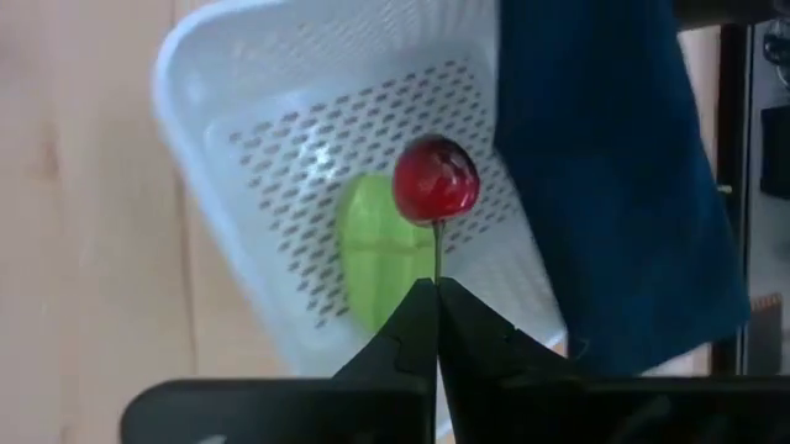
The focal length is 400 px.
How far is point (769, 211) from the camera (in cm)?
40.0
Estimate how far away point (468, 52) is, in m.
0.23
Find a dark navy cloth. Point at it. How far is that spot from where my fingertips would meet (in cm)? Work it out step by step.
Where the fingertips would meet: pixel (433, 292), depth ≈ 10.9 cm
Dark navy cloth: pixel (599, 142), depth ≈ 17.0 cm
Ahead = object depth - fingertip depth = 17.0 - 10.9 = 6.1 cm
Right of the fingertips ≈ 7.7 cm
Down from the fingertips ≈ -5.4 cm
Straight-line distance = √(ahead² + right² + down²) = √(6.1² + 7.7² + (-5.4)²) = 11.2 cm
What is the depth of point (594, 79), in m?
0.17
